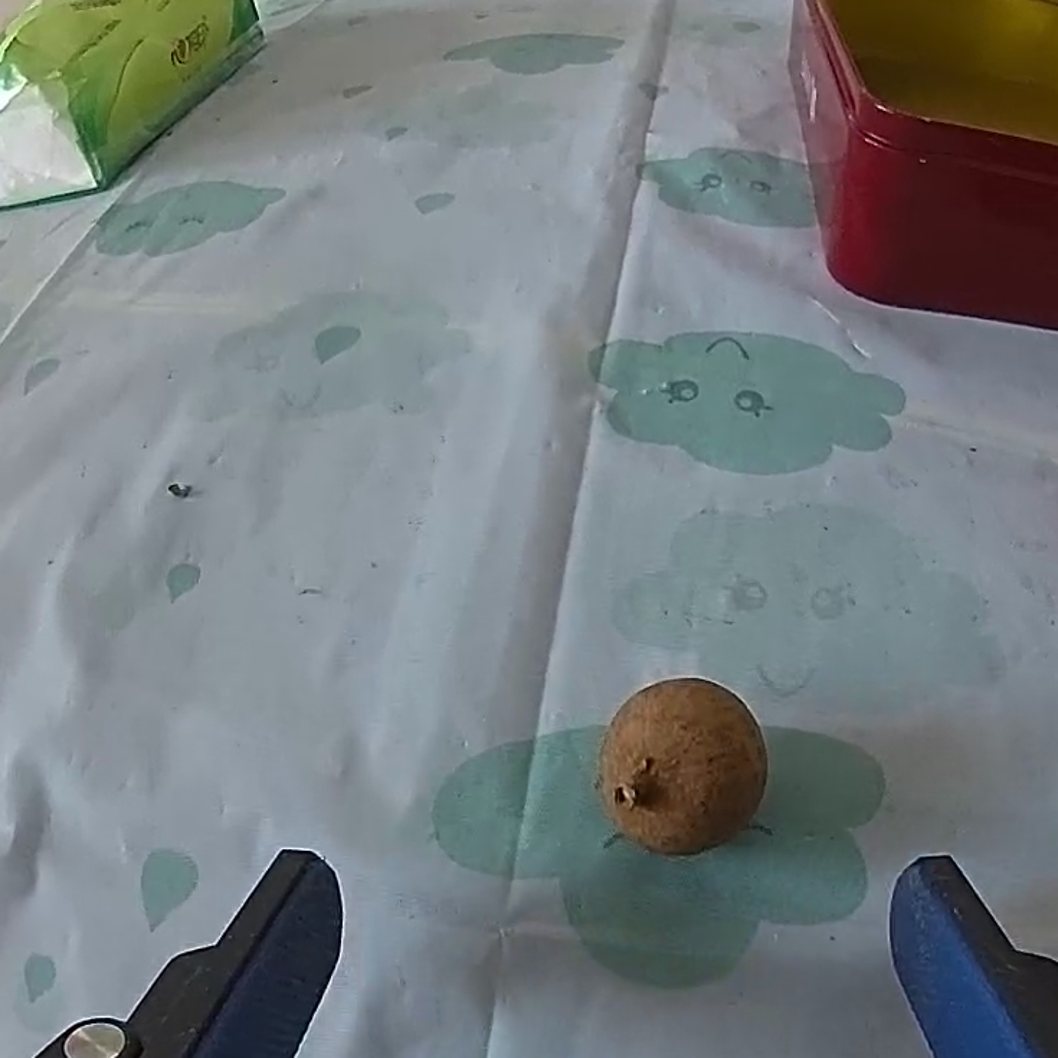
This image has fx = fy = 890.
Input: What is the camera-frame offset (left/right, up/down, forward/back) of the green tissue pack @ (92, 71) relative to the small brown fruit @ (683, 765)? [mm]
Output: left 194, up 216 and forward 111
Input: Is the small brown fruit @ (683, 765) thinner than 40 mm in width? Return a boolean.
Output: True
